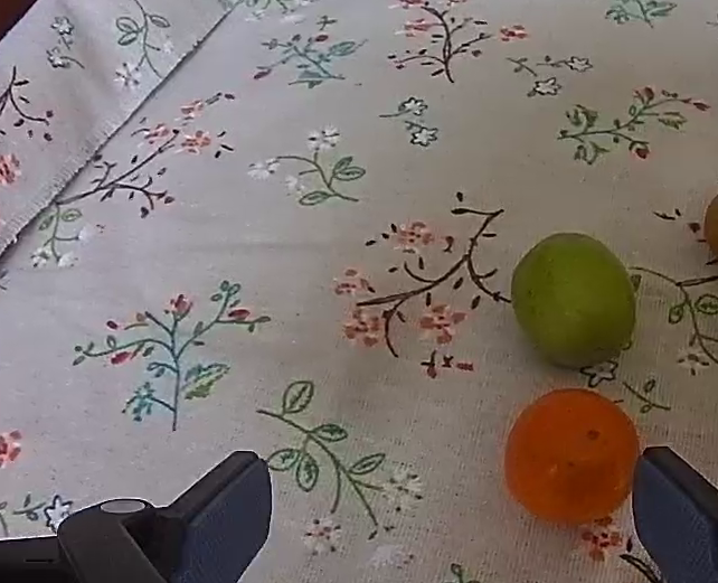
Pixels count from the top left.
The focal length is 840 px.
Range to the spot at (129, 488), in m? 0.206 m
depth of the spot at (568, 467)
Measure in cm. 16.9 cm
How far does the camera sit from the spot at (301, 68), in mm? 301 mm
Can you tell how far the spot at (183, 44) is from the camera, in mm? 319 mm
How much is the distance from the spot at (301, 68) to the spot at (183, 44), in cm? 5.4 cm
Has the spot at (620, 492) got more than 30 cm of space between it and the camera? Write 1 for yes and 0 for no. 0
